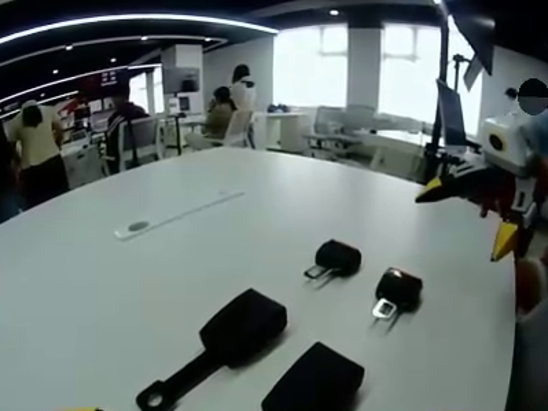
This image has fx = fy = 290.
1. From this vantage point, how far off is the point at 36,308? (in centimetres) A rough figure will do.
About 28 centimetres.
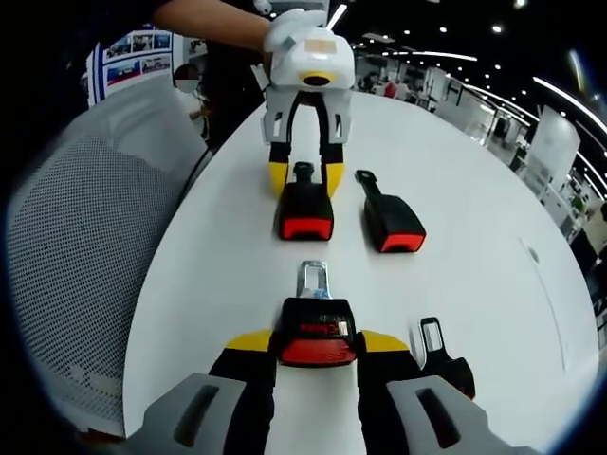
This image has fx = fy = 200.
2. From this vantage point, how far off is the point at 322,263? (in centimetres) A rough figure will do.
About 18 centimetres.
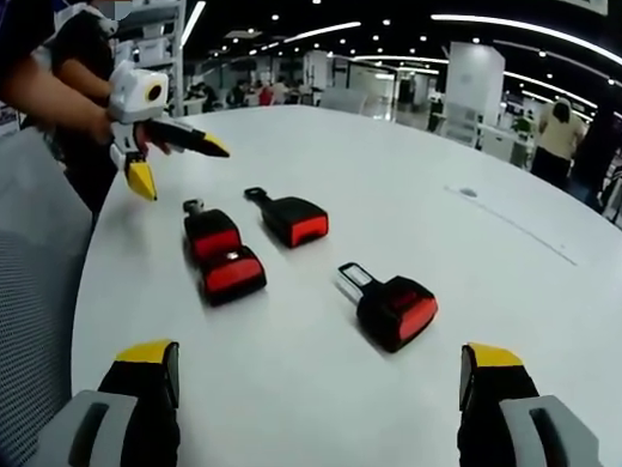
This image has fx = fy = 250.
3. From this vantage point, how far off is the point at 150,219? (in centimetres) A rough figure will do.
About 30 centimetres.
